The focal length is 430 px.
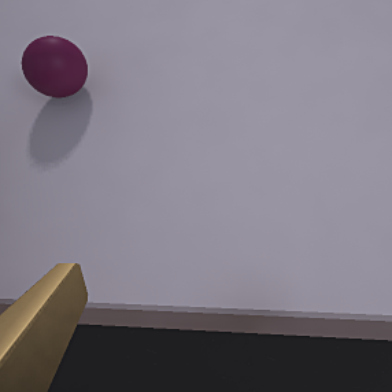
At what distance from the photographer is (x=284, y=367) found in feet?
2.655

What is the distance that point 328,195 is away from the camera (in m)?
0.223

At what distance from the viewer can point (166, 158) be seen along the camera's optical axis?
273 mm

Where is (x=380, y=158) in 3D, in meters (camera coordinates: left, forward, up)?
(-0.104, 0.228, 0.021)

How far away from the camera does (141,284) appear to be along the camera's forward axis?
0.736 ft

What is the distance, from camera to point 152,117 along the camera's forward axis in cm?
30.0

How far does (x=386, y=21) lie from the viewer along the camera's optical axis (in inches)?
11.70

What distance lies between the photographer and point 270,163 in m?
0.247

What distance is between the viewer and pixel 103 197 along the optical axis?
268 mm

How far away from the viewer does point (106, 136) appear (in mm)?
301
